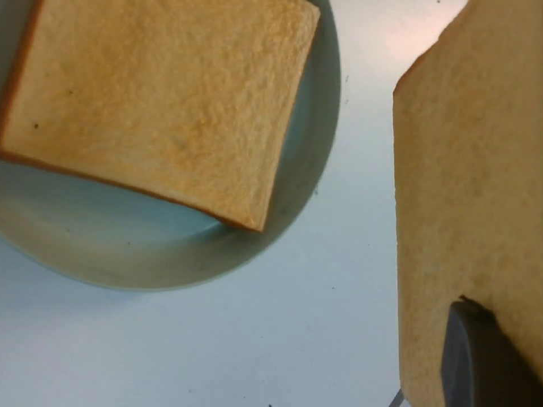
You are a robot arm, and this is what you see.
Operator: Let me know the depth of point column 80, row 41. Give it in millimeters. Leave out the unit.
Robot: 188
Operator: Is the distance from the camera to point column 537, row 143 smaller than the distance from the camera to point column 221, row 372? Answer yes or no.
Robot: yes
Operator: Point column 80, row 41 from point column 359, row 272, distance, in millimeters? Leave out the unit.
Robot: 217
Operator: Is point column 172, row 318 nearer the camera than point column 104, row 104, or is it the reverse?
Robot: point column 104, row 104
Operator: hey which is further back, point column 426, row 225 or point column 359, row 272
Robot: point column 359, row 272
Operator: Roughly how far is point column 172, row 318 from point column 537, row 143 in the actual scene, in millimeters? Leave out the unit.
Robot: 201
